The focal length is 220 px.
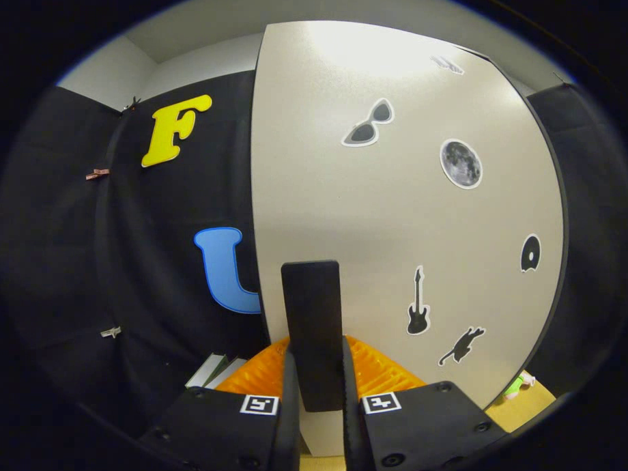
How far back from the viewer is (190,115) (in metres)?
0.570

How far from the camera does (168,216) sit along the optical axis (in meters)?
0.583

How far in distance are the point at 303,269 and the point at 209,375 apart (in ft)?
1.255

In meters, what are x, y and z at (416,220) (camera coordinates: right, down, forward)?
(0.074, -0.013, 0.151)

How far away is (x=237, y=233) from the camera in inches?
22.69

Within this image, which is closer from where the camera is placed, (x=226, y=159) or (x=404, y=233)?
(x=404, y=233)

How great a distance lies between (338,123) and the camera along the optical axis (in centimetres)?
14.7

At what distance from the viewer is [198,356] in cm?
59.2

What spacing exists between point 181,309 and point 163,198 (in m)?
0.407

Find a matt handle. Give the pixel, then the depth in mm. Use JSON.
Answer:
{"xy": [312, 331], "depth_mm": 118}

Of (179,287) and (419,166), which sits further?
(179,287)

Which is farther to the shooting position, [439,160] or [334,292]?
[439,160]

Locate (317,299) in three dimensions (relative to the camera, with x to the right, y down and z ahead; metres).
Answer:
(0.002, 0.041, 0.120)

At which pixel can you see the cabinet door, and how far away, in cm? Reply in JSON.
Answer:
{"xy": [369, 214], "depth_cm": 15.2}

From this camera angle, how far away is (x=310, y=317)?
0.389 feet

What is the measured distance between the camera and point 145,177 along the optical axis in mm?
576

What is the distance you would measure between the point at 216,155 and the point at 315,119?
54.5 centimetres

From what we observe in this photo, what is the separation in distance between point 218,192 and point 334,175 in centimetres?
52.3

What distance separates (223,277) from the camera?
583 millimetres
